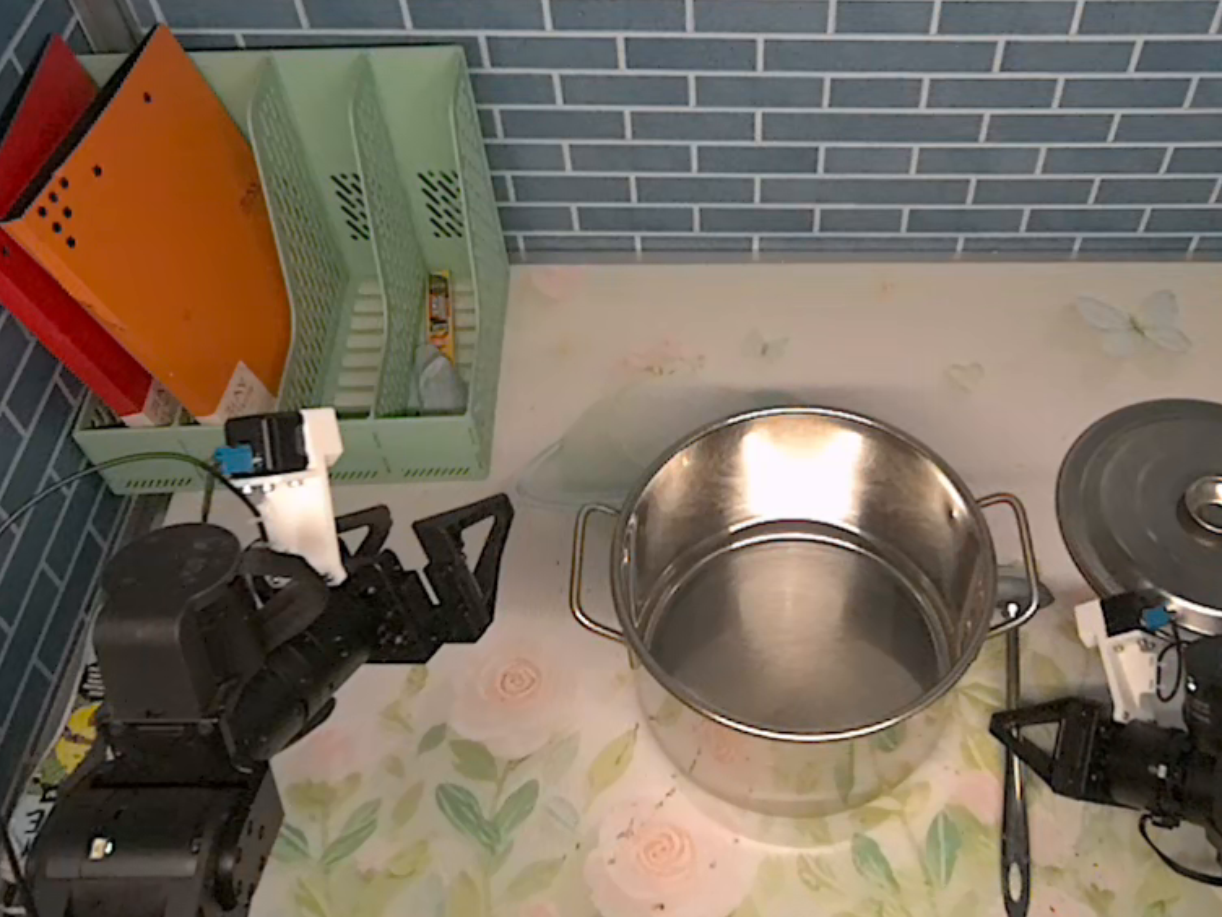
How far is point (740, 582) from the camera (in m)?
0.960
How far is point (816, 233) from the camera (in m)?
1.247
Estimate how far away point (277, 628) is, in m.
0.580
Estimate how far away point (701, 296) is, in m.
1.221
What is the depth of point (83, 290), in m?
0.870
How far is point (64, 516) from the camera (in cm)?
98.1
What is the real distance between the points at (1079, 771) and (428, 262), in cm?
76.2
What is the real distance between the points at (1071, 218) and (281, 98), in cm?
76.7
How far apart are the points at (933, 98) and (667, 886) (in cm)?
70.9
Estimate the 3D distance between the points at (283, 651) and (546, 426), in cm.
53.2
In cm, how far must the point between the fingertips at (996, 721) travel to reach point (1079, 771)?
11.0
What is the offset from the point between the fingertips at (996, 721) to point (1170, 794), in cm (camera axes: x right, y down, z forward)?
9.1, 1.4, -11.3
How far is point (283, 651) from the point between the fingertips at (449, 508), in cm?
15.0
